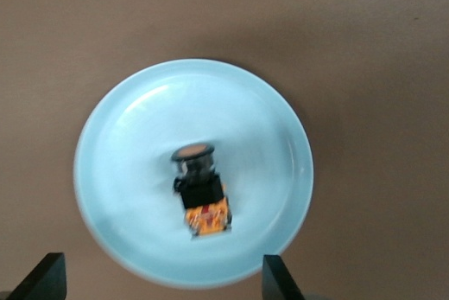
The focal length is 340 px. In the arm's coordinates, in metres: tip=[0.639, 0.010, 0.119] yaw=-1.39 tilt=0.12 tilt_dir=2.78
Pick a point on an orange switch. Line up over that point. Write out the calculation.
Orange switch: pixel (202, 189)
Spot straight below the gripper: (178, 207)
Offset right in the image: about 0.018 m
Offset up in the image: about 0.014 m
Image right, in the arm's axes = (cos(yaw), sin(yaw)) = (cos(-1.39), sin(-1.39)) = (0.180, -0.984)
Image up, in the arm's axes = (-sin(yaw), cos(yaw)) = (0.984, 0.180)
Move = offset right * image right + offset up * image up = 0.018 * (0.180, -0.984) + 0.014 * (0.984, 0.180) = (0.017, -0.015) m
Goal = tip + move = (0.639, 0.010) + (0.017, -0.015) = (0.656, -0.005) m
Length of the move = sqrt(0.017^2 + (-0.015)^2) = 0.023 m
Lined up to begin with (within 0.02 m)? 0.023 >= 0.02, so no
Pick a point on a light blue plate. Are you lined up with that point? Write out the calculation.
Light blue plate: pixel (132, 130)
Spot straight below the gripper: (178, 207)
Offset right in the image: about -0.037 m
Offset up in the image: about 0.055 m
Image right, in the arm's axes = (cos(yaw), sin(yaw)) = (cos(-1.39), sin(-1.39)) = (0.180, -0.984)
Image up, in the arm's axes = (-sin(yaw), cos(yaw)) = (0.984, 0.180)
Move = offset right * image right + offset up * image up = -0.037 * (0.180, -0.984) + 0.055 * (0.984, 0.180) = (0.047, 0.046) m
Goal = tip + move = (0.639, 0.010) + (0.047, 0.046) = (0.686, 0.056) m
Length of the move = sqrt(0.047^2 + 0.046^2) = 0.066 m
Lined up (within 0.02 m)? 0.066 >= 0.02, so no
